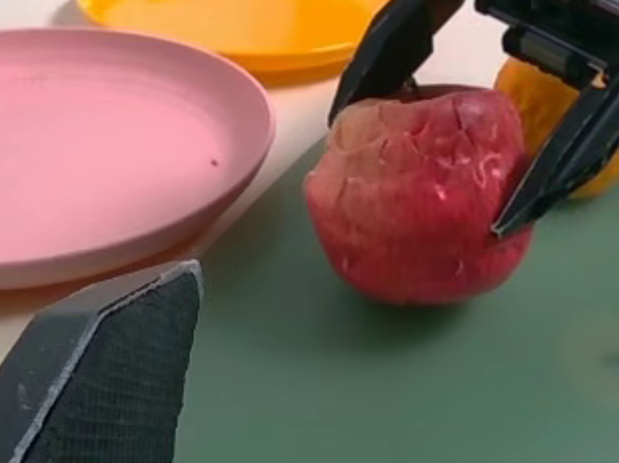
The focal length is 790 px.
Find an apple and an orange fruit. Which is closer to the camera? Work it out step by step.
Apple: at (422, 194), depth: about 22.8 cm
Orange fruit: at (532, 94), depth: about 31.5 cm
Depths: 22.8 < 31.5
Closer to the camera: apple
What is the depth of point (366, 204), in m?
0.236
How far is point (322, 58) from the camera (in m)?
0.416
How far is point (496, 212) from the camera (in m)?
0.233
